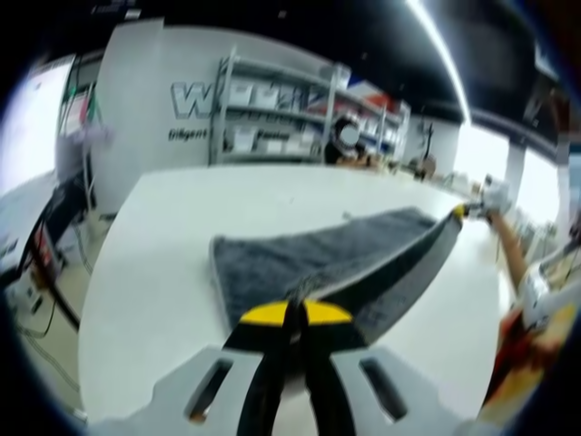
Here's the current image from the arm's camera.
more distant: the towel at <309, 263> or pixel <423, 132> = pixel <423, 132>
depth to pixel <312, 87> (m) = 2.61
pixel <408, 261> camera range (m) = 0.25
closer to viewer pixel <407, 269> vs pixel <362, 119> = pixel <407, 269>
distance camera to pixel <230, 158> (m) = 2.49
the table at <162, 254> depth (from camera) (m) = 0.25
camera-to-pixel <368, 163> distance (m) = 1.51
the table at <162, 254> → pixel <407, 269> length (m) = 0.37
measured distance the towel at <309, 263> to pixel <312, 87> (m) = 3.21
